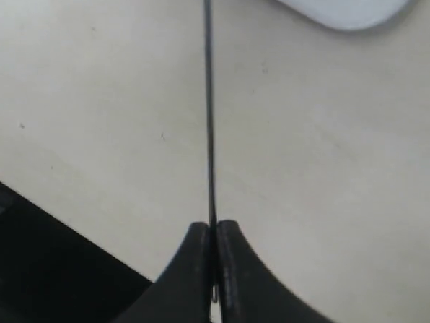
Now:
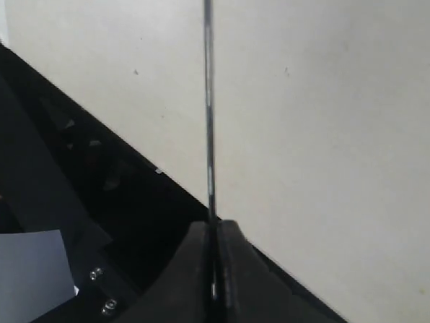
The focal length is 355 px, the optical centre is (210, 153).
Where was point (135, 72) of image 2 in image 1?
[22, 126]
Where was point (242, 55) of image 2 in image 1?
[125, 120]
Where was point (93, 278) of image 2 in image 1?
out of view
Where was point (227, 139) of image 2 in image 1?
[116, 189]
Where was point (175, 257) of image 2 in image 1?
on the gripper
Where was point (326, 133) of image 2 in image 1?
[195, 184]
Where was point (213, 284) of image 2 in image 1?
on the gripper
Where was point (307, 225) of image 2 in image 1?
hidden
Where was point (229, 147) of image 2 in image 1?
[118, 195]
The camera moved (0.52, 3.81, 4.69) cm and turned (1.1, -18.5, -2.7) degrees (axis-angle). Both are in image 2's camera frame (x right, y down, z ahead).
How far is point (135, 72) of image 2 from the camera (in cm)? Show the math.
Same point in image 1: (22, 126)
Lens distortion: small
Without the rotation = (22, 126) rotated by (-1.1, 18.5, 2.7) degrees = (152, 130)
Parallax in y = 130 - 72 = 58 px
Pixels from centre = 130 - 153 = -23 px
Depth = (focal length * move down - pixels from centre * move ahead) / parallax = (355 * 3.81 - (-23) * 4.69) / 58 = (1352.55 - (-107.87)) / 58 = 1460.42 / 58 = 25.2 cm
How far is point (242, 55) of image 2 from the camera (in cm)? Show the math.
Same point in image 1: (125, 120)
Lens distortion: small
Without the rotation = (125, 120) rotated by (-1.1, 18.5, 2.7) degrees = (243, 126)
Parallax in y = 126 - 55 = 71 px
Pixels from centre = 126 - 153 = -27 px
Depth = (focal length * move down - pixels from centre * move ahead) / parallax = (355 * 3.81 - (-27) * 4.69) / 71 = (1352.55 - (-126.63)) / 71 = 1479.18 / 71 = 20.8 cm
